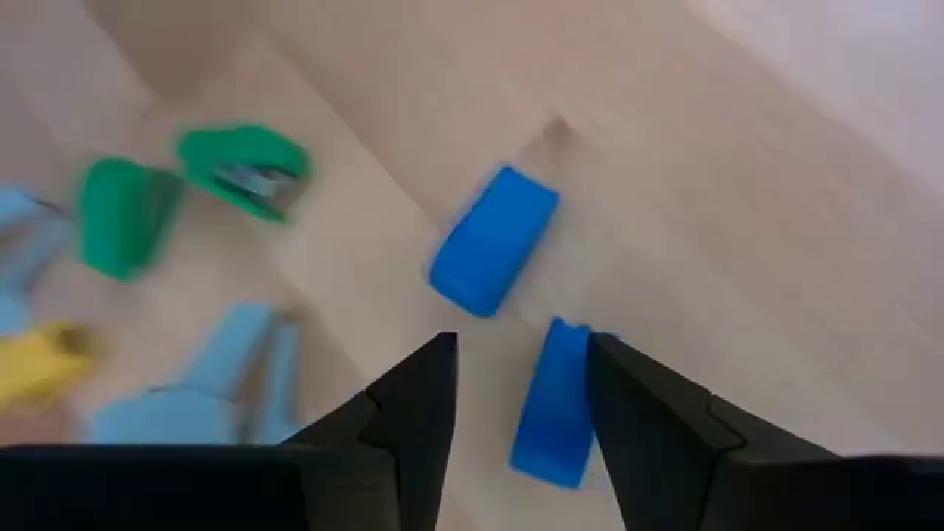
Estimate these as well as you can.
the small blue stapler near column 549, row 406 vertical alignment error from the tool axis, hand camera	1.2 cm down.
